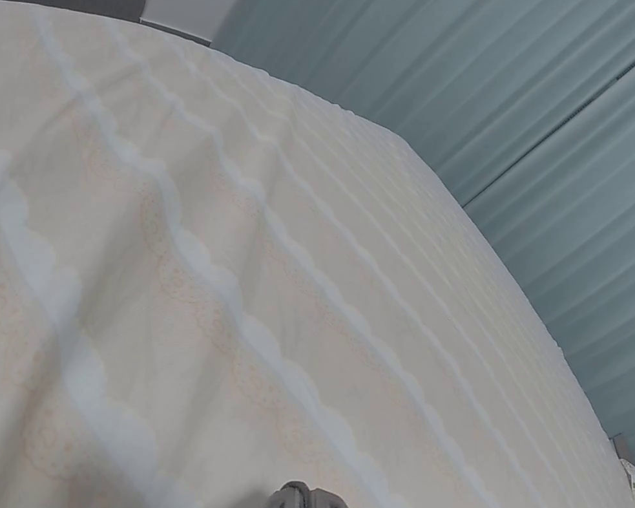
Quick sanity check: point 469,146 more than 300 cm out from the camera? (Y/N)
N
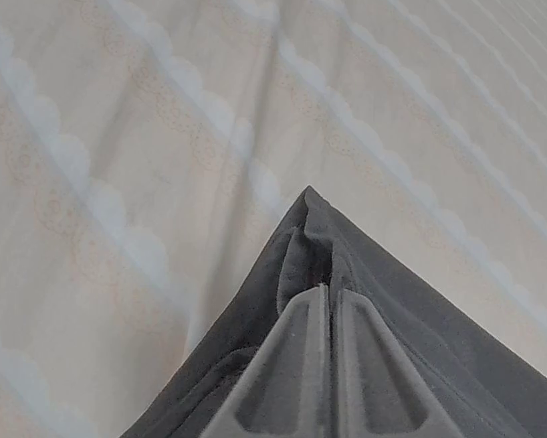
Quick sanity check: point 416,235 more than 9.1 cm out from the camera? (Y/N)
Y
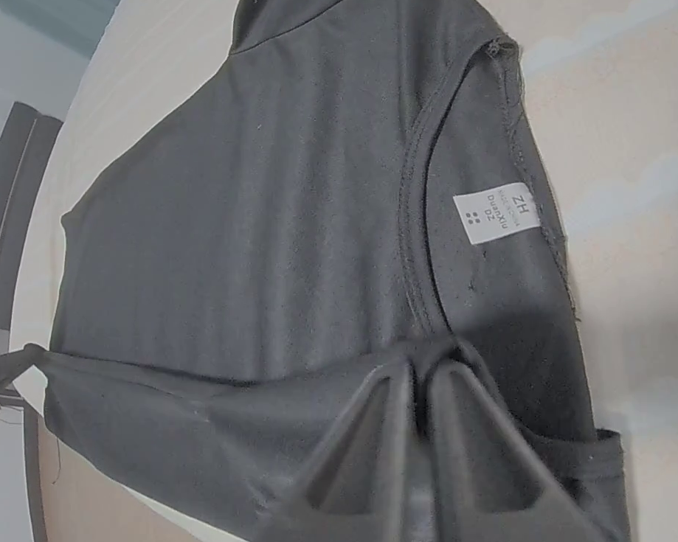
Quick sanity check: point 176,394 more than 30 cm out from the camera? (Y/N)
N
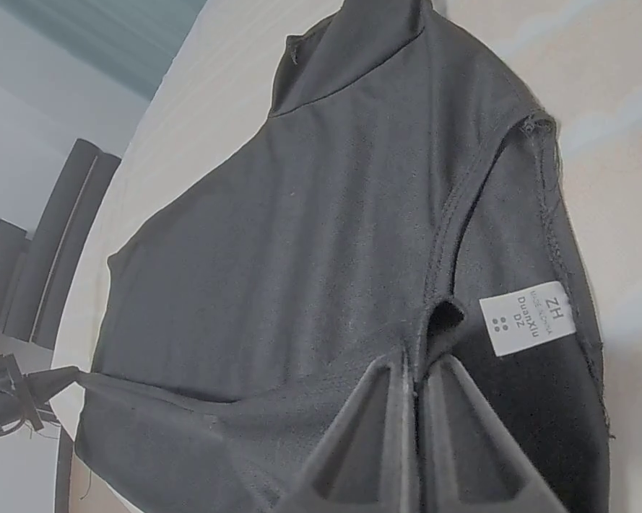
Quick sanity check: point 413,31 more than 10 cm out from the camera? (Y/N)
Y
